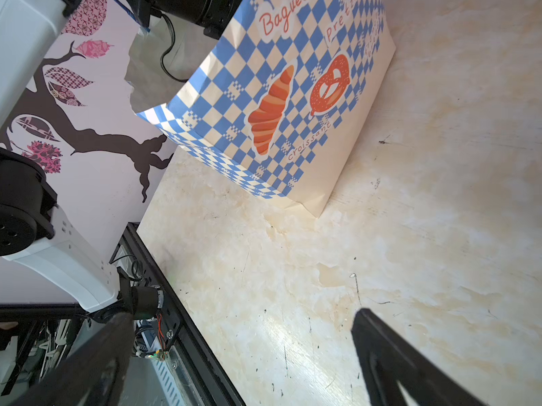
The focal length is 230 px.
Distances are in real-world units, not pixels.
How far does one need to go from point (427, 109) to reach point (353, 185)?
0.13 meters

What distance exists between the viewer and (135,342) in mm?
500

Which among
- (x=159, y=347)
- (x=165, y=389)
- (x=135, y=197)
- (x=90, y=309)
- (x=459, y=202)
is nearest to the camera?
(x=459, y=202)

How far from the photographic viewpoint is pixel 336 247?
1.102 feet

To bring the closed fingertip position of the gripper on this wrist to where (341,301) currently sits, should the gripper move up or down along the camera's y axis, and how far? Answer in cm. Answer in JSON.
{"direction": "down", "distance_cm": 7.2}

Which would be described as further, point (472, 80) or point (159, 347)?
point (159, 347)

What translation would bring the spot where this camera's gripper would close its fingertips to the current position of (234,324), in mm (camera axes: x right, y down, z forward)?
(-51, 146, 295)

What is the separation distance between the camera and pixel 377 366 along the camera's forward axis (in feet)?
0.29

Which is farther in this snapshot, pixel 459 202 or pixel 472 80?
pixel 472 80

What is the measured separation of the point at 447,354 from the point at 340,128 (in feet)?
0.79

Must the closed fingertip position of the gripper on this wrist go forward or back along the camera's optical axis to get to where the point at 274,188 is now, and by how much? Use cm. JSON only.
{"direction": "forward", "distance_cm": 16.8}

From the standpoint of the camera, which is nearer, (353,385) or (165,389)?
(353,385)

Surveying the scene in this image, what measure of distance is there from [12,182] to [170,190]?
41.2 cm

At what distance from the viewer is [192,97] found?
0.15 metres

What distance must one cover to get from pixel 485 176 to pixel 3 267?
37.84 inches

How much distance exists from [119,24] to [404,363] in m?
0.76

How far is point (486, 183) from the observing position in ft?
0.91

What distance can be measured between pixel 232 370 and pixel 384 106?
1.472 feet

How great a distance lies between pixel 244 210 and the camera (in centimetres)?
44.7

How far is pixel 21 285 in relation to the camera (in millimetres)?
550

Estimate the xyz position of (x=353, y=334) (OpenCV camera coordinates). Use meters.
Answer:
(0.034, 0.051, 0.103)

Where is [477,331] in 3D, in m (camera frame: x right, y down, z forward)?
(0.193, 0.114, 0.251)

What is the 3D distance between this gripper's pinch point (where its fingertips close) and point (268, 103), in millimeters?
153

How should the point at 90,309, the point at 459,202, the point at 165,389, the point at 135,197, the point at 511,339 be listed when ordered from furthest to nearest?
the point at 135,197 → the point at 165,389 → the point at 90,309 → the point at 459,202 → the point at 511,339

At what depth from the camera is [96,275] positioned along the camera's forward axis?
12.38 inches

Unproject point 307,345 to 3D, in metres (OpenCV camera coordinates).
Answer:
(0.045, 0.178, 0.323)

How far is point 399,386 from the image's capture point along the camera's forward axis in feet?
0.28
